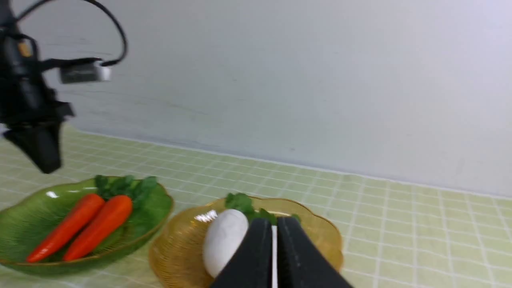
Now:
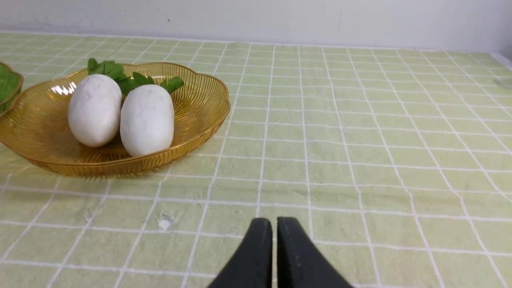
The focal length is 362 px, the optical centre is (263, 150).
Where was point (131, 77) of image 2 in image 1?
[256, 210]
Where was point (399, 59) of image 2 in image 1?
out of view
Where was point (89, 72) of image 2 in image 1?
[225, 203]
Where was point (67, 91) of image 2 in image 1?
[205, 218]
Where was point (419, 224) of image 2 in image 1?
out of view
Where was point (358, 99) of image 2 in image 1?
[477, 262]
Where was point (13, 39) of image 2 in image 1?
[167, 153]
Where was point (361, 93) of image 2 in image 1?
[480, 254]
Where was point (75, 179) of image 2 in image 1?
out of view
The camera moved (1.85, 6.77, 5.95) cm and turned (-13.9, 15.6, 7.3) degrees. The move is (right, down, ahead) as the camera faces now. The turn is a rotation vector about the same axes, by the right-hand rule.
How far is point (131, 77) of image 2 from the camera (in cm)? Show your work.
Same point in image 1: (256, 210)
Lens distortion: small
With the camera's turn undone = (256, 210) rotated by (13.9, -15.6, -7.3) degrees = (157, 129)
Parallax in y = 129 - 77 = 52 px
Pixels from centre = 129 - 150 = -21 px
Depth = (focal length * move down - pixels from centre * move ahead) / parallax = (362 * 6.77 - (-21) * 5.95) / 52 = (2450.74 - (-124.95)) / 52 = 2575.69 / 52 = 49.5 cm
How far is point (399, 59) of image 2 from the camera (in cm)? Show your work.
Same point in image 1: out of view, so can't triangulate
Depth ≈ 68.5 cm
